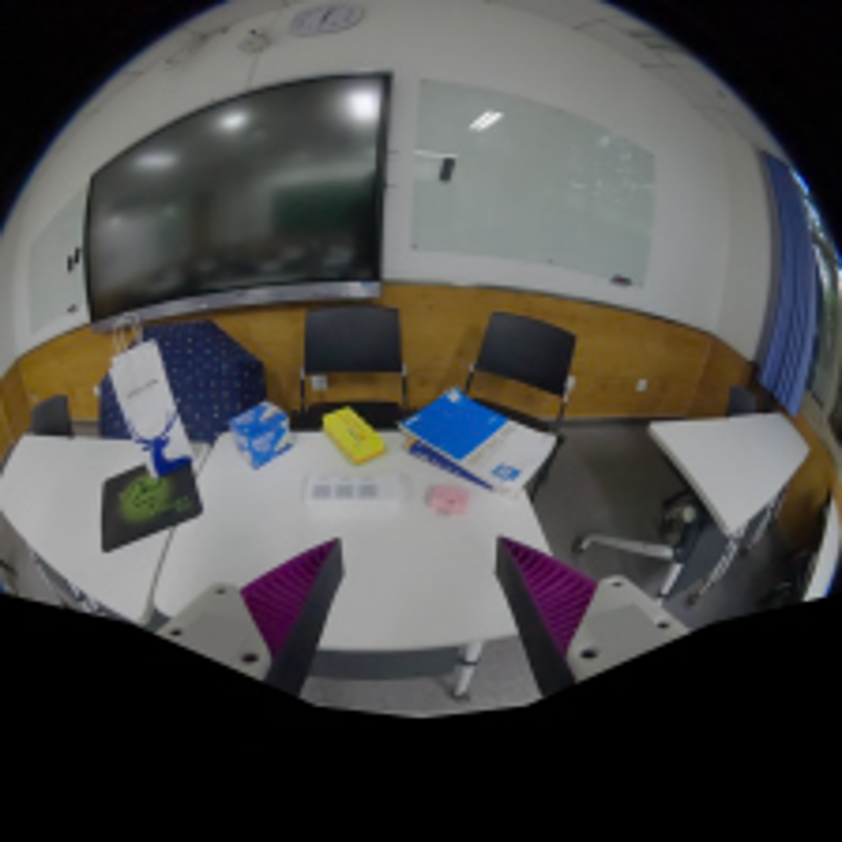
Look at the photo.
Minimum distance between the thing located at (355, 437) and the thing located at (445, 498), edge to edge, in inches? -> 5.3
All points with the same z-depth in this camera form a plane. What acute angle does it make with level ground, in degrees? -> 56
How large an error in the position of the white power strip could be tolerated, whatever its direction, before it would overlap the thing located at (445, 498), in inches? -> 2.0
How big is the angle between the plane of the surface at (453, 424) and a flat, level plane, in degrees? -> 4
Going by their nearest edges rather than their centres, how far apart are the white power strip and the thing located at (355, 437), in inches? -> 2.5
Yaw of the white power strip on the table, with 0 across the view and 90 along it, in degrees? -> 6
